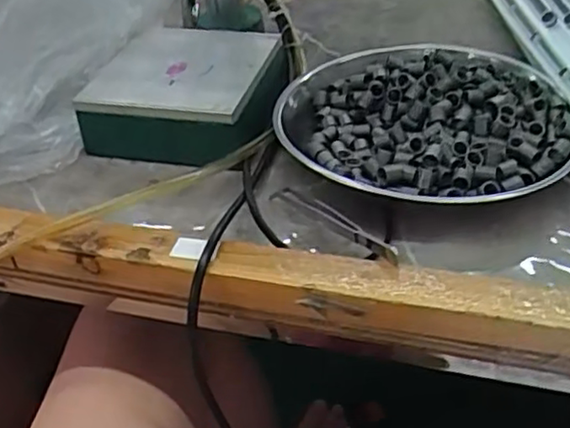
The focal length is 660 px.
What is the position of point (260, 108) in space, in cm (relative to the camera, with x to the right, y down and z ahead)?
(-1.9, -8.3, 51.7)

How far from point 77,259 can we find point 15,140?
14.9 cm

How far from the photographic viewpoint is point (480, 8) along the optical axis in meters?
0.630

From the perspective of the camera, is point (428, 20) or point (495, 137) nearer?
point (495, 137)

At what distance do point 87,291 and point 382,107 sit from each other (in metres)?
0.241

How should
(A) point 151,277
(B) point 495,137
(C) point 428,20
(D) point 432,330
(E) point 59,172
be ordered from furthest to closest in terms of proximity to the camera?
(C) point 428,20 → (E) point 59,172 → (B) point 495,137 → (A) point 151,277 → (D) point 432,330

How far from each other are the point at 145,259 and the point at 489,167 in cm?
21.5

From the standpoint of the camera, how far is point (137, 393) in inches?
17.62

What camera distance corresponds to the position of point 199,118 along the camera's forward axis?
45.8 cm

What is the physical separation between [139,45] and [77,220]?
0.194m

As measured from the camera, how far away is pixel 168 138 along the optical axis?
477mm

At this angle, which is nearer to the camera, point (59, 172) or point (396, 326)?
point (396, 326)

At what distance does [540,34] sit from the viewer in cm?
52.6

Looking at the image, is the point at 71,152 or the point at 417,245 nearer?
the point at 417,245

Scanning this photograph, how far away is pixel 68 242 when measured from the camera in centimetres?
40.0

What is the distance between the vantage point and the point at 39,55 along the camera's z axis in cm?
52.2

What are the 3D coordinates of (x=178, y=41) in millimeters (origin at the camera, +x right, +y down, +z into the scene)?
(-86, -139, 535)

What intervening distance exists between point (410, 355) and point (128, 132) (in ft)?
0.835

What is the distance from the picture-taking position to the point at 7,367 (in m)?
0.695

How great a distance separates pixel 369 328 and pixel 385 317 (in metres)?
0.014

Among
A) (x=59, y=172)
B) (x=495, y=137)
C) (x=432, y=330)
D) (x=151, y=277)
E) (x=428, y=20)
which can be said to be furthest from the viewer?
(x=428, y=20)

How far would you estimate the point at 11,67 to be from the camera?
48.2 centimetres

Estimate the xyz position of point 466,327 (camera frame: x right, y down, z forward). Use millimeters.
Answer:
(91, 57, 334)
